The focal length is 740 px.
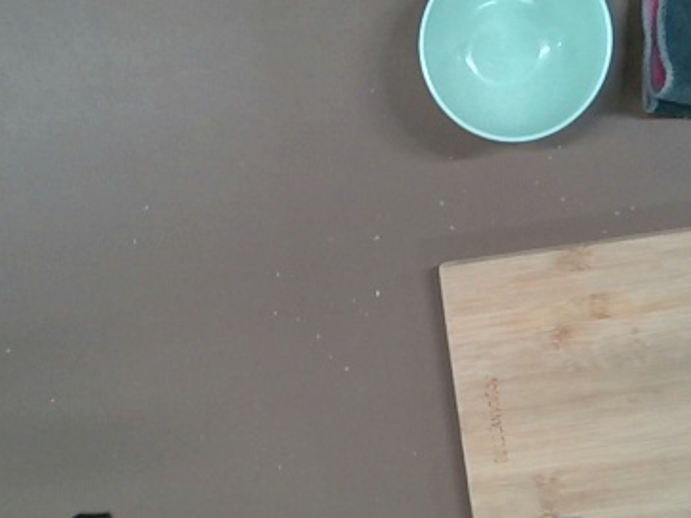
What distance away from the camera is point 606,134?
0.512m

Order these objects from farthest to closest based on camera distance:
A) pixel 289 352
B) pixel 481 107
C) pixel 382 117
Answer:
pixel 289 352 > pixel 382 117 > pixel 481 107

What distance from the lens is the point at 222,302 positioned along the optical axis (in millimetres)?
557

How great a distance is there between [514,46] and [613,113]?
86mm

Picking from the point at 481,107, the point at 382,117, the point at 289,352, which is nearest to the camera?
the point at 481,107

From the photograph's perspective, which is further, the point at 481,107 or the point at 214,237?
the point at 214,237

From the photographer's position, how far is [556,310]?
1.715ft

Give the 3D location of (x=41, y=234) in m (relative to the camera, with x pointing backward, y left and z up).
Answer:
(-0.559, 0.224, 0.018)

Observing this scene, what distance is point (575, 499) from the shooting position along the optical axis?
1.802 feet

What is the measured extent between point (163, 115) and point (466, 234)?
0.233 metres

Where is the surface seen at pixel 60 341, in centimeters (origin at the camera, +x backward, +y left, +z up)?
(-57.3, 21.6, -6.3)

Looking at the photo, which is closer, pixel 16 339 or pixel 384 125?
pixel 384 125

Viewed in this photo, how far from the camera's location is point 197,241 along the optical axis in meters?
0.550

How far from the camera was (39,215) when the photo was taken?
55.6cm

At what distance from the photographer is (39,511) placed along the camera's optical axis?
0.601 m

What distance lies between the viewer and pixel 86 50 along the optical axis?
1.740ft

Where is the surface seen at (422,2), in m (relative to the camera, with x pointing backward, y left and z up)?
(-0.506, -0.053, 0.176)

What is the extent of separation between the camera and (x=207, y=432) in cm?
57.8

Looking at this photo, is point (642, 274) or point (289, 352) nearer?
point (642, 274)

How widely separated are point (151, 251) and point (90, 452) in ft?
0.560

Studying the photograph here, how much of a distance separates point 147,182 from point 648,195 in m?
0.360

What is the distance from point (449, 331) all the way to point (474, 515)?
148 mm

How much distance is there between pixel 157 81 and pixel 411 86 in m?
0.179
